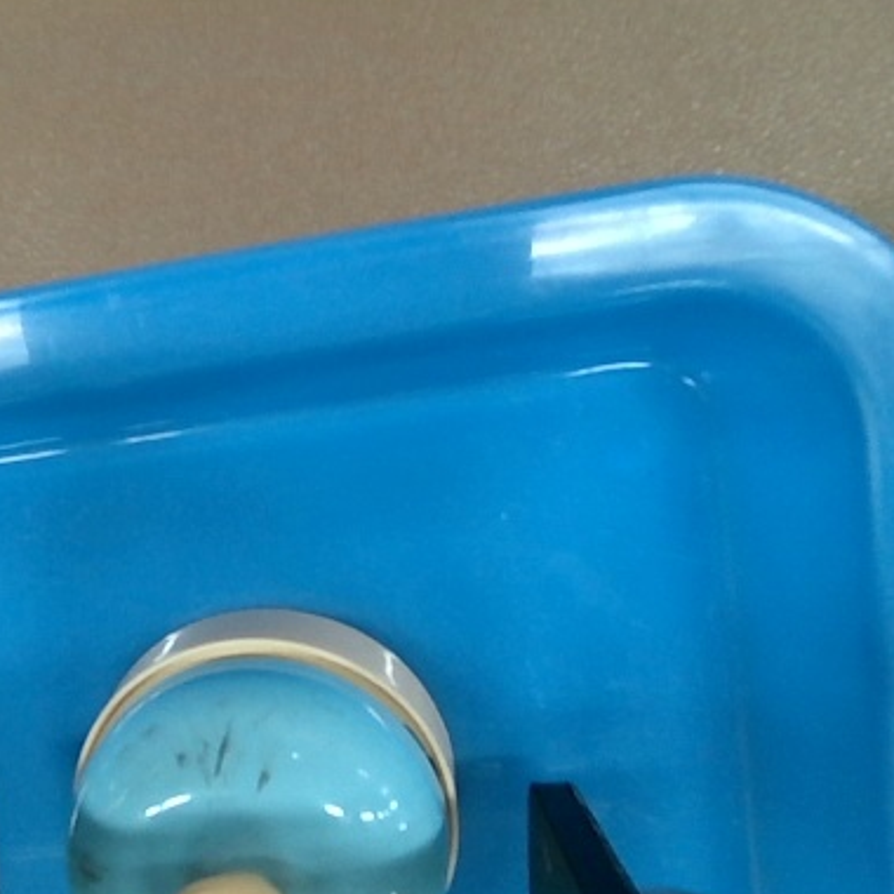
Please state the horizontal and vertical adjustment that aligns the gripper's axis with the tray at <626, 455>.
Right: 6.0 centimeters; up: 6.4 centimeters.
Depth of the tray at <626, 455> from the viewer?
~14.7 centimeters.
